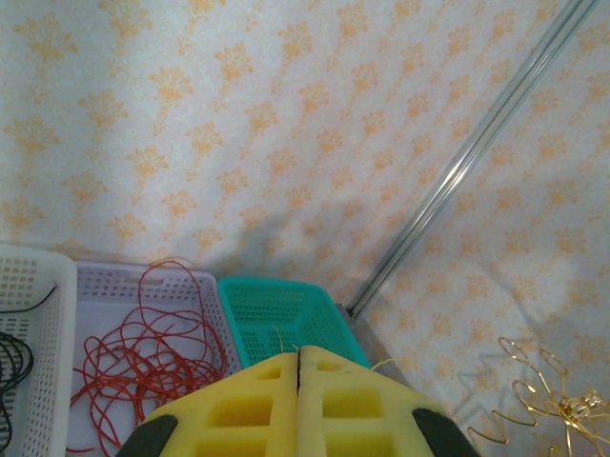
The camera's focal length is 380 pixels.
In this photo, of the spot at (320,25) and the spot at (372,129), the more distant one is the spot at (372,129).
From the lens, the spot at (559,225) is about 68.7 cm away.
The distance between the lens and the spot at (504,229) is 76.4 cm.
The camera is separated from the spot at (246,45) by 51.6 cm.
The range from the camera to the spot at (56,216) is 55.6 cm.
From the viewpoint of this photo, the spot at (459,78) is 70.6 cm away.
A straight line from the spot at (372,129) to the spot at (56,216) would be 54.5 cm long.
